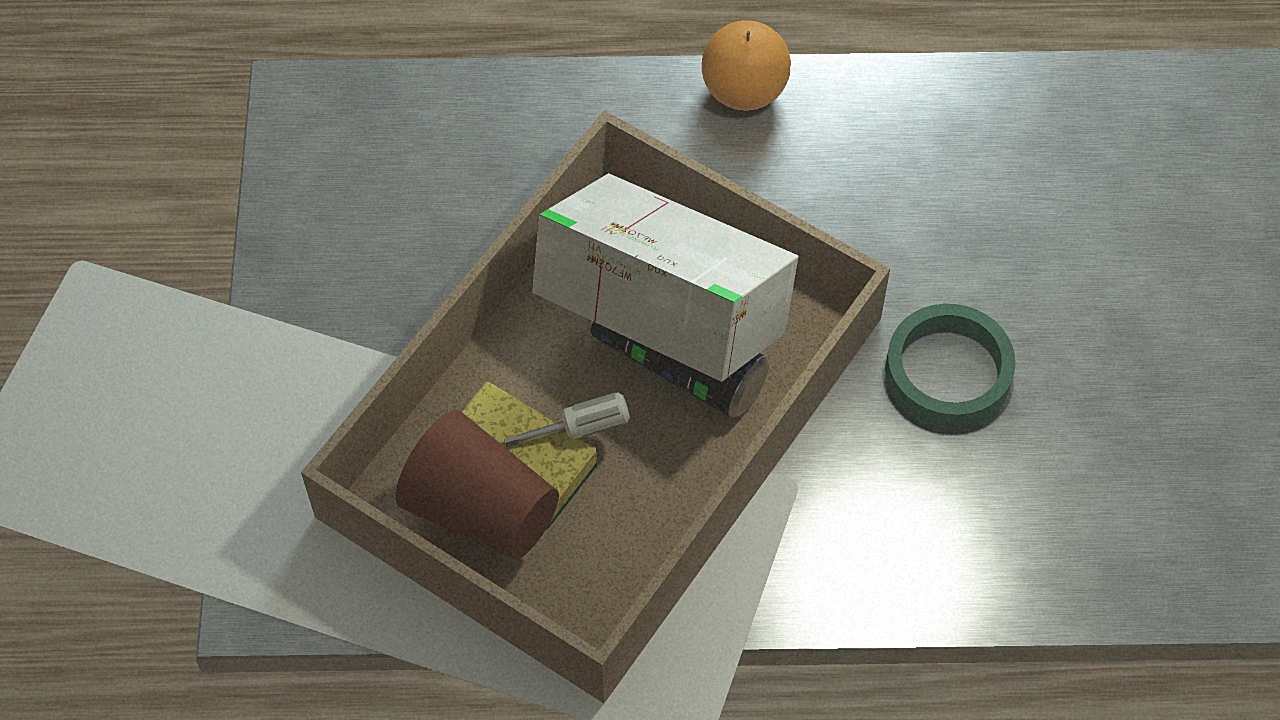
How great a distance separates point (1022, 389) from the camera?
5.468ft

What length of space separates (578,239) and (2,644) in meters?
1.201

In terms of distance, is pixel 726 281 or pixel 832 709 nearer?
pixel 726 281

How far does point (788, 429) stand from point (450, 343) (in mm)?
264

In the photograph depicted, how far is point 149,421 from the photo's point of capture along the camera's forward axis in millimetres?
1654

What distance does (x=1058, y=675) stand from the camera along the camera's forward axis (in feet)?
8.050

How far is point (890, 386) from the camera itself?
1660mm

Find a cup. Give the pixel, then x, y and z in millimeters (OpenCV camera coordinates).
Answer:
[475, 487], at (-115, 89, 1519)

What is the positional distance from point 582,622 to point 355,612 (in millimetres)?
165

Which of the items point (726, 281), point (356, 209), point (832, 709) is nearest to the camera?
point (726, 281)

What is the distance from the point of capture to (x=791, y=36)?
2.893 m

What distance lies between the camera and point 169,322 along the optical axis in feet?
5.565

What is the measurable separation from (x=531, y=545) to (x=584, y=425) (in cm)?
9.9

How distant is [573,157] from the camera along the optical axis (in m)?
1.680

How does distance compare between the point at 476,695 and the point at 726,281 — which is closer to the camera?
the point at 726,281

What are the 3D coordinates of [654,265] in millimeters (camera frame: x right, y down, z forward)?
(10, -67, 1543)

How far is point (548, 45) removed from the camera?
2887mm

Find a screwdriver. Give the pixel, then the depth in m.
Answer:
[582,419], 1.589 m

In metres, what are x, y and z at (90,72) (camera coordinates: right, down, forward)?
(-0.723, -0.378, 2.868)
